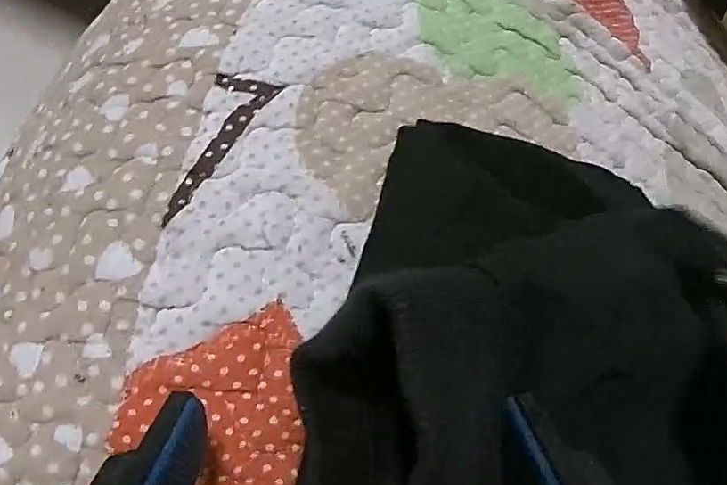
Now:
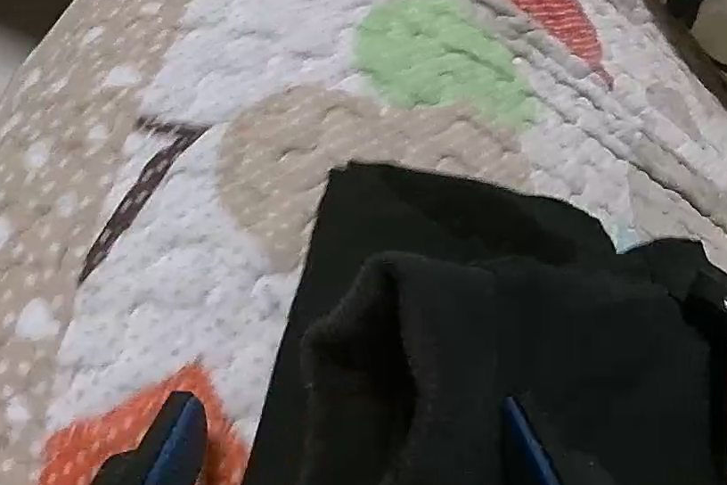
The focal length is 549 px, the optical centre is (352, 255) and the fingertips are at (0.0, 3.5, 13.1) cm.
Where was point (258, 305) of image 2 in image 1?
[336, 249]
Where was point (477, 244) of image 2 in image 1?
[535, 207]
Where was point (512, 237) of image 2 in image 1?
[566, 202]
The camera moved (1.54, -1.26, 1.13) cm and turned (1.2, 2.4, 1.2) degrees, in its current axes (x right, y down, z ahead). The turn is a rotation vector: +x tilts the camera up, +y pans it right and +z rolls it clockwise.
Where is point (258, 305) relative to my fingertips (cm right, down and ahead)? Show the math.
Same point in image 1: (336, 249)
Lens distortion: small
Without the rotation = (336, 249) rotated by (-1.2, -2.4, -1.2) degrees = (313, 261)
Shift in x = 313 − 258 = 55 px
Pixels from centre = 313 − 352 = -39 px
Depth = (focal length × move right − pixels from centre × move ahead) / shift = (549 × 1.54 − (-39) × 1.13) / 55 = (845.46 − (-44.07)) / 55 = 889.53 / 55 = 16.2 cm
Right of the camera = (x − centre x) × depth / focal length = (258 − 352) × 16.2 / 549 = -2.8 cm
Down from the camera = (y − centre y) × depth / focal length = (305 − 255) × 16.2 / 549 = 1.5 cm
From the fingertips = (right, down, depth) − fingertips = (-2.8, 1.5, 16.2) − (0.0, 3.5, 13.1) = (-2.8, -2.0, 3.1) cm
Would closing now pinch that exact spot? no
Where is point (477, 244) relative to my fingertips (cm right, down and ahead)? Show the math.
Same point in image 1: (535, 207)
Lens distortion: too large to triangulate
Depth by eye ≈ 17.4 cm
Right of the camera = (x − centre x) × depth / focal length = (477 − 352) × 17.4 / 549 = 4.0 cm
Down from the camera = (y − centre y) × depth / focal length = (244 − 255) × 17.4 / 549 = -0.3 cm
From the fingertips = (right, down, depth) − fingertips = (4.0, -0.3, 17.4) − (0.0, 3.5, 13.1) = (4.0, -3.8, 4.3) cm
Would closing now pinch that exact spot? no
